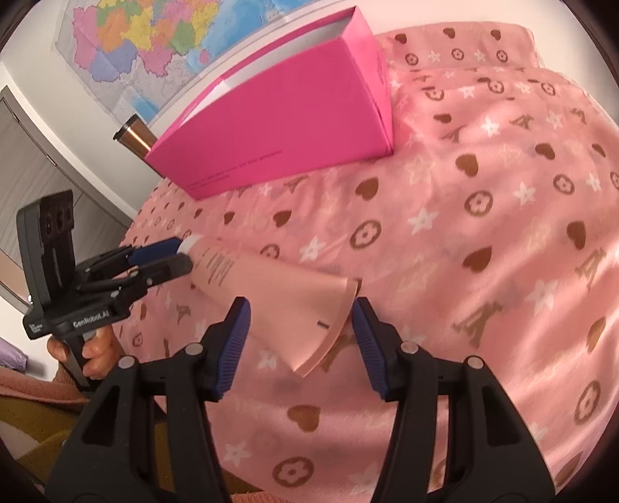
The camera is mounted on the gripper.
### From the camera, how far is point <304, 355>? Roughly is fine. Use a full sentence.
In camera coordinates, point <304, 355> has a depth of 12 cm.

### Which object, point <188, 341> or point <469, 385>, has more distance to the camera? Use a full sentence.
Between point <188, 341> and point <469, 385>, the one lying at greater depth is point <188, 341>.

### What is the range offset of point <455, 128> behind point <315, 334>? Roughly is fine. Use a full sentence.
Point <455, 128> sits deeper in the scene than point <315, 334>, by 3 cm.

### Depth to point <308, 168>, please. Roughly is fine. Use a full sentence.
Point <308, 168> has a depth from the camera of 22 cm.

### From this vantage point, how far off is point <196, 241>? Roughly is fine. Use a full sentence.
From the viewpoint of this photo, point <196, 241> is 20 cm away.

